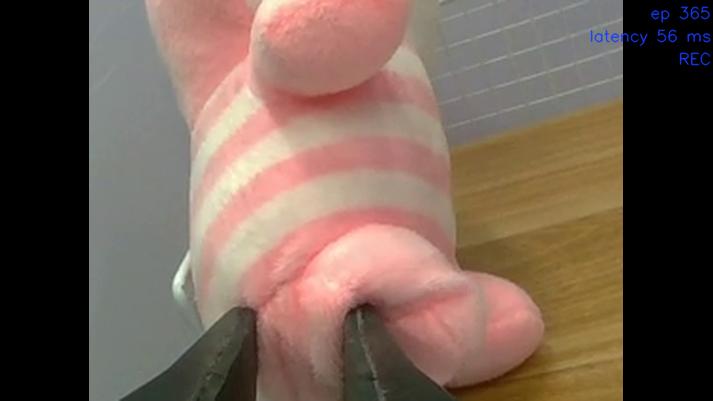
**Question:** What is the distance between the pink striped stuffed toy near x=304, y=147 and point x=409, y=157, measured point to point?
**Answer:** It's about 2.6 cm.

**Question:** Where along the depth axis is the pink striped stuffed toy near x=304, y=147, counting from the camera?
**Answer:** Its depth is about 16.3 cm.

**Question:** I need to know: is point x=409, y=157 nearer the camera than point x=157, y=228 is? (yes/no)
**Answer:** yes

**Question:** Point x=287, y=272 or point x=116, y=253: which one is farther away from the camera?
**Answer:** Point x=116, y=253 is deeper.

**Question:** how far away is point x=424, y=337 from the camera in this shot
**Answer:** Around 16.0 cm.

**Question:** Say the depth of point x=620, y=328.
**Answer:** About 20.8 cm from the camera.

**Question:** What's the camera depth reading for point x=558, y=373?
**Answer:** I'd say 20.2 cm.

